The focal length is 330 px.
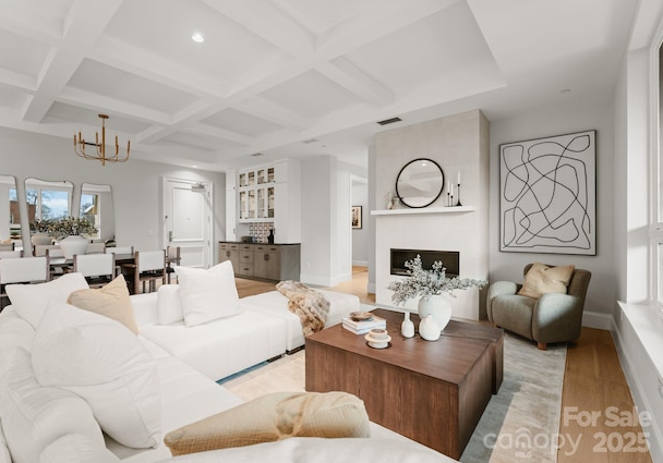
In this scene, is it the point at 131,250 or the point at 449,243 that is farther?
the point at 131,250

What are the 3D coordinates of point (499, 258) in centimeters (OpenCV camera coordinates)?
(218, 35, 430)

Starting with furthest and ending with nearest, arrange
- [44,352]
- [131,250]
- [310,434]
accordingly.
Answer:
[131,250] > [44,352] > [310,434]

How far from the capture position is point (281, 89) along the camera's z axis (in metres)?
3.94

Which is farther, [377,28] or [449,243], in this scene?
[449,243]

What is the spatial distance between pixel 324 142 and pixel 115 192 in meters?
4.14

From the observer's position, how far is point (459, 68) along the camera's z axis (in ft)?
11.4

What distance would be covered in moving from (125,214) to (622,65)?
7478mm

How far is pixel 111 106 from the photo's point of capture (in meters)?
4.17

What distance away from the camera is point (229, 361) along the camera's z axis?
2.34 meters

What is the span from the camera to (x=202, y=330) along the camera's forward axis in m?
2.37

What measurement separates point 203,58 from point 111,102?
5.96 feet

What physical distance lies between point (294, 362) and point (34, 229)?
5.10 metres

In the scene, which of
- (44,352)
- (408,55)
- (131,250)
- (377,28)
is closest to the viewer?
(44,352)

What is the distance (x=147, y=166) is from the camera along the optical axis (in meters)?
6.72

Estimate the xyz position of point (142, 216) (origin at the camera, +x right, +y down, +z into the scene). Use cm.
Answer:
(-384, -31, 661)

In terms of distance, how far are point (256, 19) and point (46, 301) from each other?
92.5 inches

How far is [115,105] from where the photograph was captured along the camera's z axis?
13.8 feet

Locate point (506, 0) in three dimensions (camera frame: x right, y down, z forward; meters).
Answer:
(1.14, -1.51, 2.14)

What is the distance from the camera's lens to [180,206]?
7.42 meters

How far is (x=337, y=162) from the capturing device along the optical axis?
649cm

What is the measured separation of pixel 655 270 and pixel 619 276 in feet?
2.56
